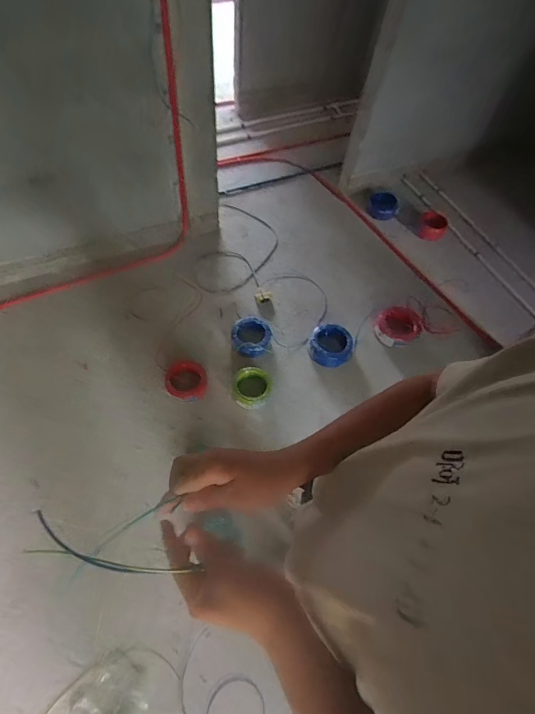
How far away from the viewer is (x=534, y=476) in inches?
8.71

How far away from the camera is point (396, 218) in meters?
2.312

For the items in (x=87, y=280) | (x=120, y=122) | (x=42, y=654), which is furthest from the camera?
(x=87, y=280)

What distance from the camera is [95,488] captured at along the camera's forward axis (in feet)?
4.656

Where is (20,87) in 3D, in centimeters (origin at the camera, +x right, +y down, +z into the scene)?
(-96.3, -104.4, 134.6)

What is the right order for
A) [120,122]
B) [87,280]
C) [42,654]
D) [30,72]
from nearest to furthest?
[42,654], [30,72], [120,122], [87,280]

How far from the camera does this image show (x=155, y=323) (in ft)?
6.060

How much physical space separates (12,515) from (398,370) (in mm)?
1792

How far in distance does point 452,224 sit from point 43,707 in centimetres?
291.2

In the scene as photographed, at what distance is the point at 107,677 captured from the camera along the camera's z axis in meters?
1.124

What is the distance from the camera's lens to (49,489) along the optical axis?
1360 mm

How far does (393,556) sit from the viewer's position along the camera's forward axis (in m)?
0.271

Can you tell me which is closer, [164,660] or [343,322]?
[164,660]

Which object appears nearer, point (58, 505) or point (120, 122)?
point (58, 505)

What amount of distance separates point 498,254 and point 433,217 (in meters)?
0.424

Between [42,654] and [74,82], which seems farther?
[74,82]

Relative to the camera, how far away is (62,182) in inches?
65.35

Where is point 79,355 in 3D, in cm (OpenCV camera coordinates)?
(-91.3, -1.0, 169.2)

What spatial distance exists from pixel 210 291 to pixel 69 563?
54.46 inches

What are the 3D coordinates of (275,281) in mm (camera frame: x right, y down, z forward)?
(32, -416, 2038)

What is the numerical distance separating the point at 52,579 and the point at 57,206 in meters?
1.642

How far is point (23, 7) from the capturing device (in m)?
1.182

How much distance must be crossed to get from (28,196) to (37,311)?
54.6cm
